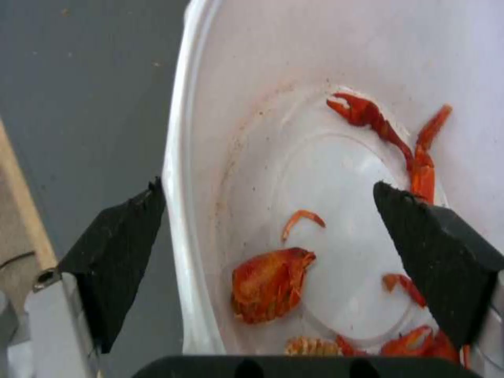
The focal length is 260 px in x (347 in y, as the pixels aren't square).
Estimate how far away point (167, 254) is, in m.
0.154
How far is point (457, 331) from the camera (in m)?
0.080
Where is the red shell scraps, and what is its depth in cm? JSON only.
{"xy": [270, 283], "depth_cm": 15.1}
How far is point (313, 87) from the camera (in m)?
0.207
